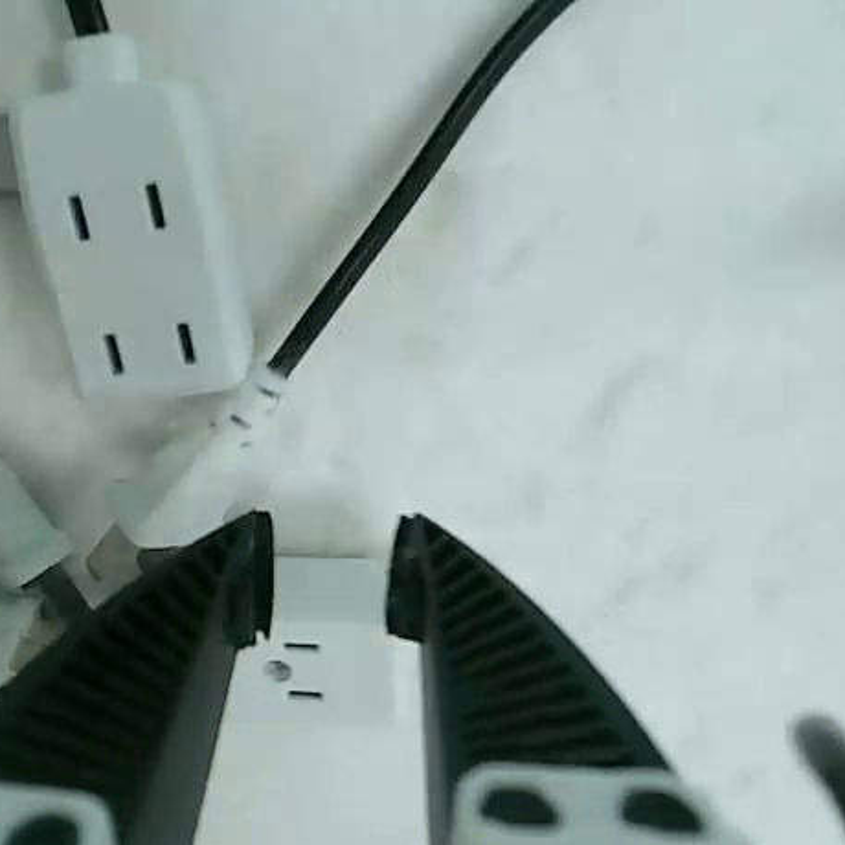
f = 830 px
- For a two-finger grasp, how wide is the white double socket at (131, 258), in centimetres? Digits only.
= 2.8
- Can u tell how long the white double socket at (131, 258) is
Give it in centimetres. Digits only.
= 5.2
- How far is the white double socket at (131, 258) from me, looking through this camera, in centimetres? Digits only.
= 12.3
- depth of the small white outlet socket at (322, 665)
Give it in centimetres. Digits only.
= 15.4
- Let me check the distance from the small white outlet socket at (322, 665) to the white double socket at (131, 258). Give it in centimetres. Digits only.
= 8.1
